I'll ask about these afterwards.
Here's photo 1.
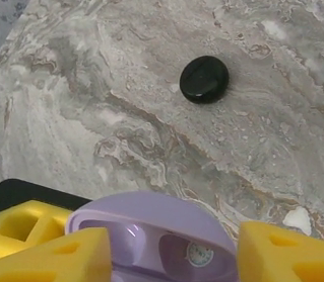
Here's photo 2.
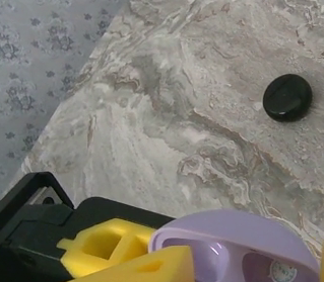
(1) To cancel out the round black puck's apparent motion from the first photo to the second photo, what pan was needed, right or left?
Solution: right
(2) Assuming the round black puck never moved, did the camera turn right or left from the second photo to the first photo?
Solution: right
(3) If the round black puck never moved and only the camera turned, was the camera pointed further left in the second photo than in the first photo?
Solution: yes
